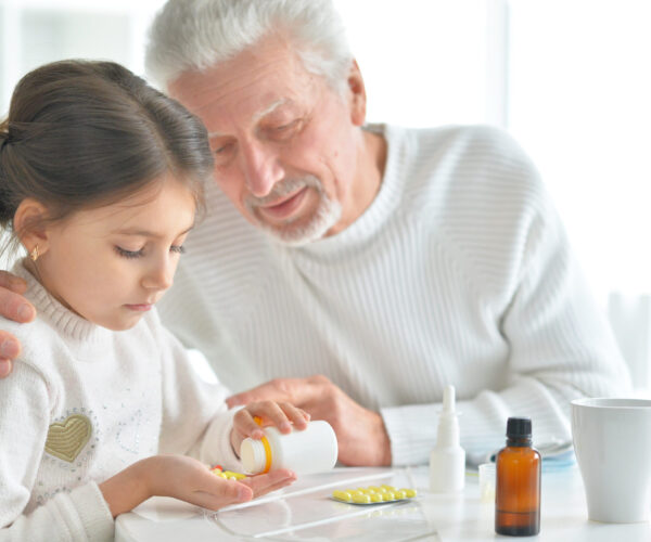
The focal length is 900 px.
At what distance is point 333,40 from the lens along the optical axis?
163cm

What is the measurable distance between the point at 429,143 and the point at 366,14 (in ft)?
7.42

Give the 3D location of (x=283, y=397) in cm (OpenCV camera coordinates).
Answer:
(-7, 20, 141)

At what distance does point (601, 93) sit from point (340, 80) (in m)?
1.94

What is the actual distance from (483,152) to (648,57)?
5.41 ft

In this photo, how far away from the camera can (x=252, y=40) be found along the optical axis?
1.53 meters

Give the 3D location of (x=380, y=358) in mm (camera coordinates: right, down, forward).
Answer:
(107, 171, 1748)

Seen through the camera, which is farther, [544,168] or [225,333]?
[544,168]

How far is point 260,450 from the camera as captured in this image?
1.12 meters

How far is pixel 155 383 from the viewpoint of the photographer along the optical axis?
1310mm

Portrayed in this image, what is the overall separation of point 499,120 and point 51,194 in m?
3.09

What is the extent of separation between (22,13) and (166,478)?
11.1ft

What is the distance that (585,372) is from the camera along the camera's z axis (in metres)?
1.60

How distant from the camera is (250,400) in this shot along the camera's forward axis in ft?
4.57

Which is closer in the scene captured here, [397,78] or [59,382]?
[59,382]

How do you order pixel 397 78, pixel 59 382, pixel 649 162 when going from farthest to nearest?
pixel 397 78, pixel 649 162, pixel 59 382

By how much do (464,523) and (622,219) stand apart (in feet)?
7.89

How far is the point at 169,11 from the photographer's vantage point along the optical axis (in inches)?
61.5

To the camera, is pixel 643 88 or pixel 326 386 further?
pixel 643 88

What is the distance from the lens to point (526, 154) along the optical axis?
1.80 m

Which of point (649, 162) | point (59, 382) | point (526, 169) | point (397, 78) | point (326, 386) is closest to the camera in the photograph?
point (59, 382)

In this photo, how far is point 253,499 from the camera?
3.84ft

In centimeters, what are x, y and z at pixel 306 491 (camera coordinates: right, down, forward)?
(-3, 31, 124)
